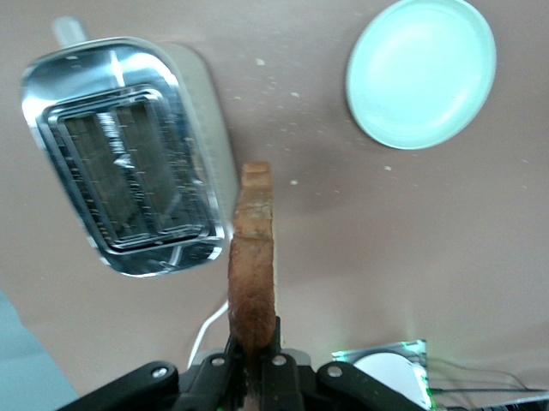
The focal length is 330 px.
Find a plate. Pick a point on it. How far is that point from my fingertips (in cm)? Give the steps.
Where the fingertips would meet: at (256, 334), depth: about 16.4 cm
Plate: at (422, 68), depth: about 46.2 cm
Forward = object depth - fingertip depth = 46.2 - 16.4 = 29.8 cm
Right of the fingertips: about 21.4 cm
Down from the fingertips: about -26.0 cm
Distance = sqrt(forward^2 + right^2 + down^2) = sqrt(29.8^2 + 21.4^2 + (-26.0)^2) = 45.0 cm
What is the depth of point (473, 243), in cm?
58.9
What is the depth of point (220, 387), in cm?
10.0
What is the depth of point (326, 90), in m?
0.477
